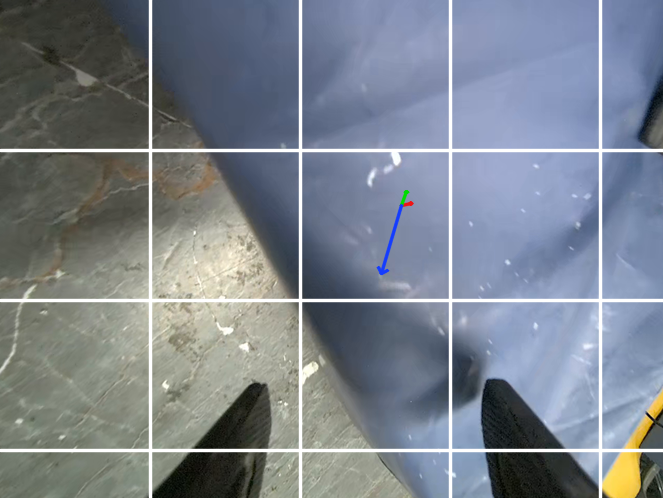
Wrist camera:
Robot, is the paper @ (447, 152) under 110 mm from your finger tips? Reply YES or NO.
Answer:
YES.
